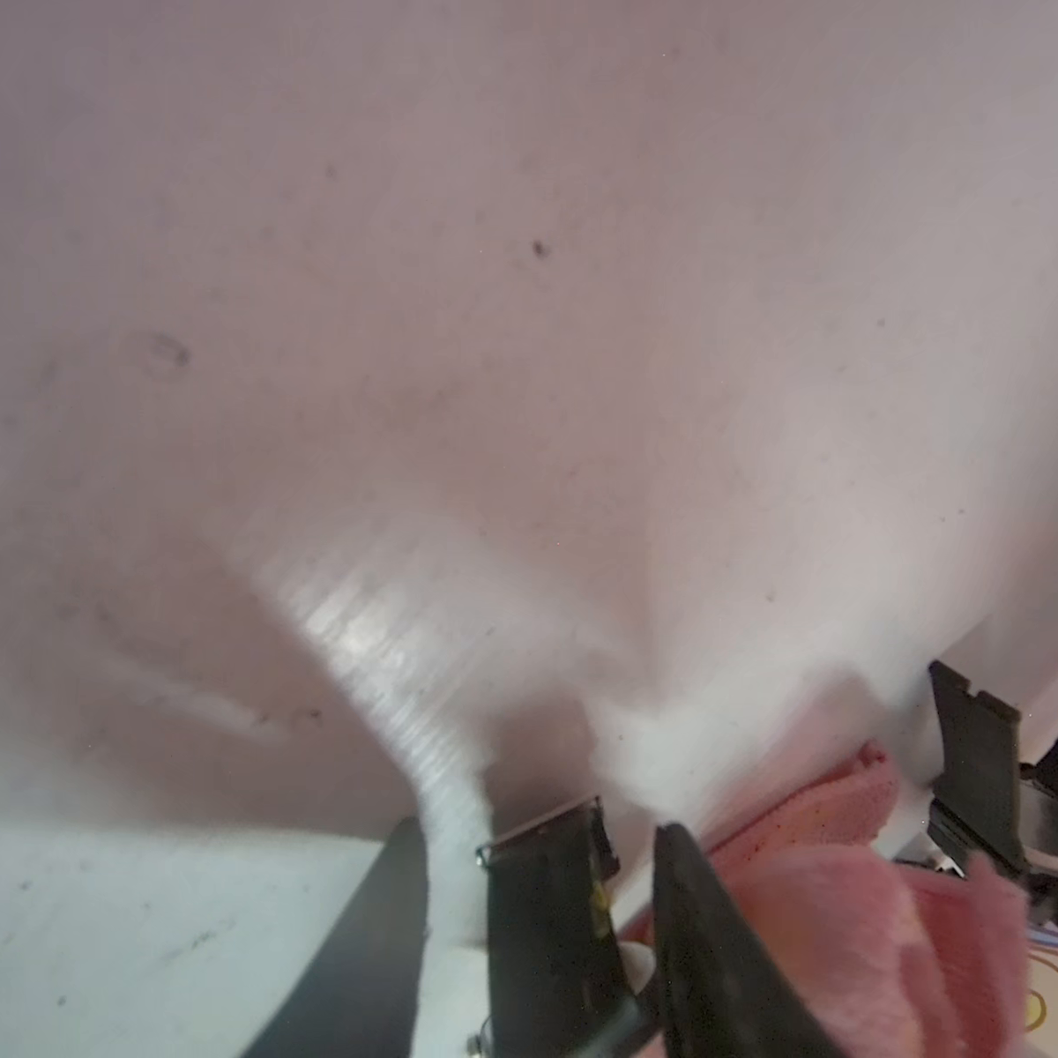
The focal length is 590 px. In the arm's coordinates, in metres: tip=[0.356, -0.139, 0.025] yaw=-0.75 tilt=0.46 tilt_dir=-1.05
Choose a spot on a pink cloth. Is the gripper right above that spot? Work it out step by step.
Pink cloth: pixel (898, 945)
Spot straight below the gripper: (507, 790)
Offset right in the image: about 0.072 m
Offset up in the image: about -0.044 m
Image right, in the arm's axes = (cos(yaw), sin(yaw)) = (cos(-0.75), sin(-0.75)) = (0.732, -0.682)
Image up, in the arm's axes = (-sin(yaw), cos(yaw)) = (0.682, 0.732)
Move = offset right * image right + offset up * image up = 0.072 * (0.732, -0.682) + (-0.044) * (0.682, 0.732) = (0.023, -0.081) m
Target = tip + move = (0.356, -0.139) + (0.023, -0.081) = (0.379, -0.220) m
Length of the move = sqrt(0.023^2 + (-0.081)^2) = 0.084 m
Lined up (within 0.02 m)? 0.084 >= 0.02, so no
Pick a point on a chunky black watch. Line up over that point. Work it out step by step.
Chunky black watch: pixel (1052, 817)
Spot straight below the gripper: (507, 790)
Offset right in the image: about 0.181 m
Offset up in the image: about -0.092 m
Image right, in the arm's axes = (cos(yaw), sin(yaw)) = (cos(-0.75), sin(-0.75)) = (0.732, -0.682)
Image up, in the arm's axes = (-sin(yaw), cos(yaw)) = (0.682, 0.732)
Move = offset right * image right + offset up * image up = 0.181 * (0.732, -0.682) + (-0.092) * (0.682, 0.732) = (0.070, -0.191) m
Target = tip + move = (0.356, -0.139) + (0.070, -0.191) = (0.426, -0.330) m
Length of the move = sqrt(0.070^2 + (-0.191)^2) = 0.203 m
Lined up before the move (within 0.02 m)? 0.203 >= 0.02, so no
